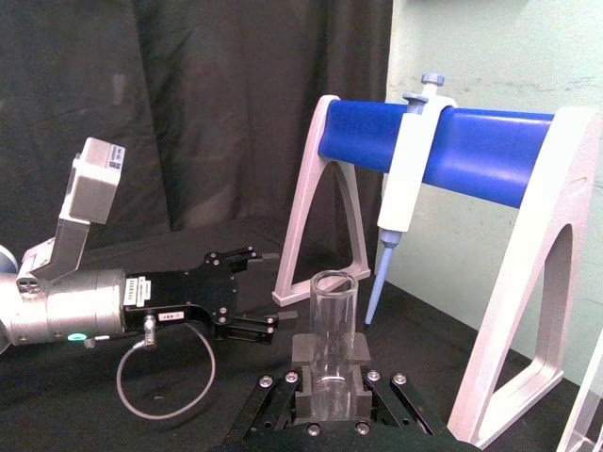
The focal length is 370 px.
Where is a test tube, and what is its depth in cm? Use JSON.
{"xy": [325, 315], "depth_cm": 13.7}
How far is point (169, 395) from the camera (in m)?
0.37
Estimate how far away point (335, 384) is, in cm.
14.3
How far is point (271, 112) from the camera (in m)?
0.78
